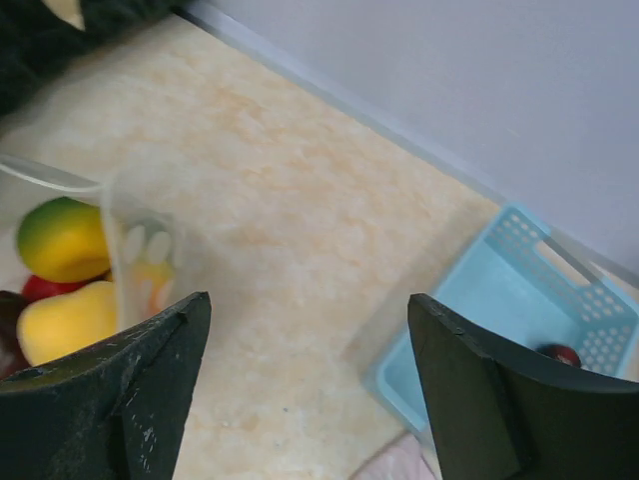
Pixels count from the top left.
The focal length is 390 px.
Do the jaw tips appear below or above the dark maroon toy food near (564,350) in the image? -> In the image, the jaw tips are above the dark maroon toy food near (564,350).
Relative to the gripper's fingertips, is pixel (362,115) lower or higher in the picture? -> Pixel (362,115) is higher in the picture.
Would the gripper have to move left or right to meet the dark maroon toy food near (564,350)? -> I'm going with right.
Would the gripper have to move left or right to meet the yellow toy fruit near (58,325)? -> I'm going with left.
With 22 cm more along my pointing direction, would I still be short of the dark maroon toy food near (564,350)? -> no
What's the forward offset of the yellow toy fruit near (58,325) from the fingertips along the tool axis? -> Around 0.027 m to go.
